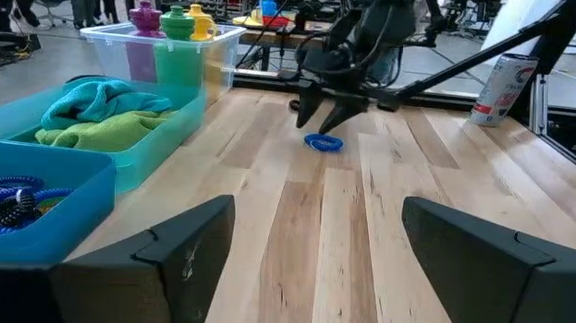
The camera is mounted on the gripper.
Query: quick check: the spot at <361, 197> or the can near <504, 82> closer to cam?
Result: The spot at <361, 197>
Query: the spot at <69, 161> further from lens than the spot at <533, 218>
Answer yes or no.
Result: No
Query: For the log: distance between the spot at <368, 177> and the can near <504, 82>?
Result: ~45.2 cm
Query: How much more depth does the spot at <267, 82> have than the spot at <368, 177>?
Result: ~31.0 cm
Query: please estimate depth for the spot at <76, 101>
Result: ~44.4 cm
